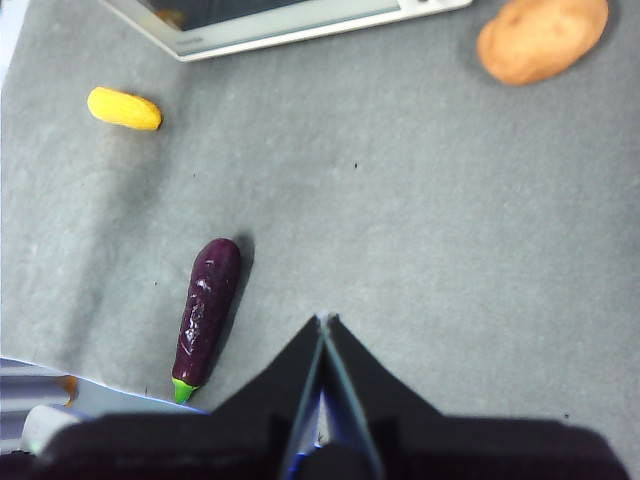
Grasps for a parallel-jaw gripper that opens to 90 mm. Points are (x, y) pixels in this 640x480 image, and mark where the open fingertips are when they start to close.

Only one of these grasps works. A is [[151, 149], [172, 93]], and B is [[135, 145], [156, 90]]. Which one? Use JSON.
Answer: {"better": "B", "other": "slips"}

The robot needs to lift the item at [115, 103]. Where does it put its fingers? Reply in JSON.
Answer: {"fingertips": [[124, 135], [141, 94]]}

